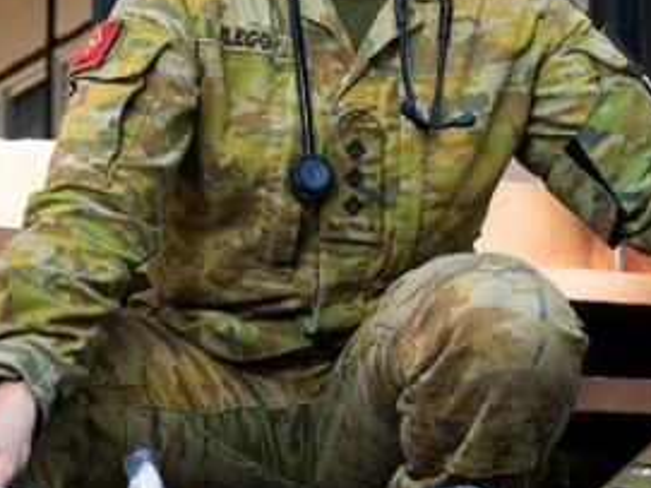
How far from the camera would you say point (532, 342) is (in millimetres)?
1804

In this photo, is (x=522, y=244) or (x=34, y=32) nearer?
(x=522, y=244)

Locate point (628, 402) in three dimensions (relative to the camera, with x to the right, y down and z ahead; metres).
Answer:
(0.43, 0.23, 2.69)

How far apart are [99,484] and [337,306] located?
1.15ft

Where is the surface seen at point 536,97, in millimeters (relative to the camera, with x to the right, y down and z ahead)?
(251, -174, 2215)

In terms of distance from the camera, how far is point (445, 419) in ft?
6.06

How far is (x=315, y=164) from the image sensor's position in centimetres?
210

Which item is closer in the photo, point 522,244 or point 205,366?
point 205,366

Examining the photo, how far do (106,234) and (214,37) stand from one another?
13.5 inches

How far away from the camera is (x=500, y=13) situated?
7.25ft

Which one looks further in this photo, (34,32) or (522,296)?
(34,32)

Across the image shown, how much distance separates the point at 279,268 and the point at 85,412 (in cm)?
31

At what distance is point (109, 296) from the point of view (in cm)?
187

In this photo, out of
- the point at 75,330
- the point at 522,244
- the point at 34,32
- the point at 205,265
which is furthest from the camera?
the point at 34,32

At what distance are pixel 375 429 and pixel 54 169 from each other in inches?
17.1

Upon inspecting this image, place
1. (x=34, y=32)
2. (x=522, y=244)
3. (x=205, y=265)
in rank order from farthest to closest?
(x=34, y=32) → (x=522, y=244) → (x=205, y=265)

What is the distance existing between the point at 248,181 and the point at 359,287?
6.9 inches

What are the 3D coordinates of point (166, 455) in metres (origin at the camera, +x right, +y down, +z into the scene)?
(-0.17, 0.22, 1.99)

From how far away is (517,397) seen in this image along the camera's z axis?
1823 millimetres

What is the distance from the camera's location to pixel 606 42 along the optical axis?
2.22 m

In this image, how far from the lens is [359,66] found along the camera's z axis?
2.15 m

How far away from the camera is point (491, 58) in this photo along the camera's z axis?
2.19 meters

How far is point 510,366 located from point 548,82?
0.51 metres
